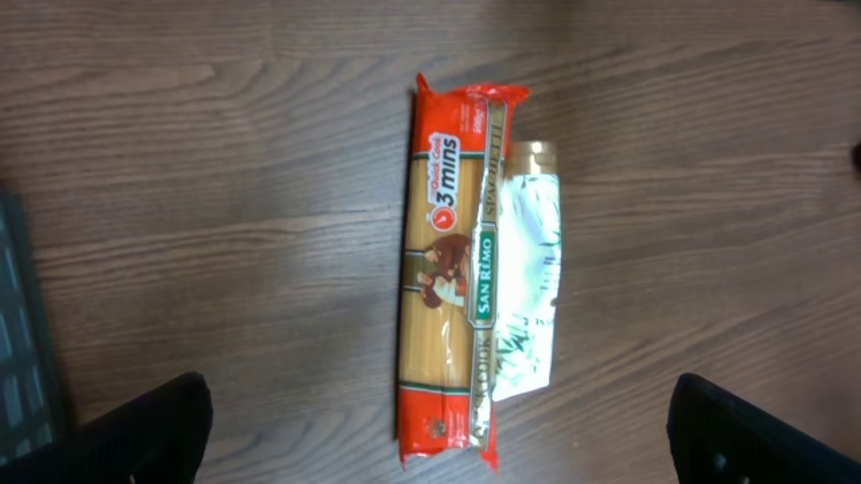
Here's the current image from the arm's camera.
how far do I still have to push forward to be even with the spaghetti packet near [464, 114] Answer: About 0.27 meters along the axis.
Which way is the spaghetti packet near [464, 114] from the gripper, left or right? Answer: For the spaghetti packet near [464, 114], it's right.
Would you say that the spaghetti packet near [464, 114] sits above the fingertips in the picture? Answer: Yes.
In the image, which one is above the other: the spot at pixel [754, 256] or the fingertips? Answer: In the image, the spot at pixel [754, 256] is above the fingertips.
